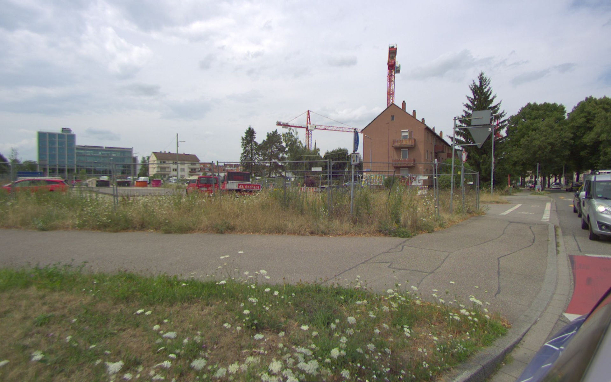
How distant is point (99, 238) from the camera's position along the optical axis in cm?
765

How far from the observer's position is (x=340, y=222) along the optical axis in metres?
8.68

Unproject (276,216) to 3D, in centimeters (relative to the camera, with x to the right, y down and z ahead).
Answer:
(-69, 77, 861)

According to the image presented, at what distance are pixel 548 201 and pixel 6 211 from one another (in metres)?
32.3

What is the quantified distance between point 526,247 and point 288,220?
19.0 feet

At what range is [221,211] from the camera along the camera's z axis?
922 cm

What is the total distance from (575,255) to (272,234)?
6650 millimetres

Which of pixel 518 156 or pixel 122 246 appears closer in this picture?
pixel 122 246

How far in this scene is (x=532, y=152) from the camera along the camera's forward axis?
55598 millimetres

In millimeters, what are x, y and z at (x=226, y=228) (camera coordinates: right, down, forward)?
(-2059, 1081, 8718)

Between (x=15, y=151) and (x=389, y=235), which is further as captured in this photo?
(x=15, y=151)

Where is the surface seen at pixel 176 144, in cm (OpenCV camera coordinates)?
(-2124, -706, 5380)

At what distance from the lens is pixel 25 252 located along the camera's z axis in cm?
633

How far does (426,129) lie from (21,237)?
152 feet

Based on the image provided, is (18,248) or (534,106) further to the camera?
(534,106)

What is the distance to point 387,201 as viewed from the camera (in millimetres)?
9547

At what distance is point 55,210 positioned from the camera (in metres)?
9.56

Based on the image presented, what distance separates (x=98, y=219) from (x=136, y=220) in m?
0.97

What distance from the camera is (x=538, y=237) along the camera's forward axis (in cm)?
817

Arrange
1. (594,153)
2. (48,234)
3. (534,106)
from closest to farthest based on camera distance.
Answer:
1. (48,234)
2. (594,153)
3. (534,106)

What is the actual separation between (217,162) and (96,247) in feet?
12.8

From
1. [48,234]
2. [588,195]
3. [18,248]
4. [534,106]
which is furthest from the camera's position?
[534,106]

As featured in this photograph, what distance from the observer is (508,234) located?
334 inches
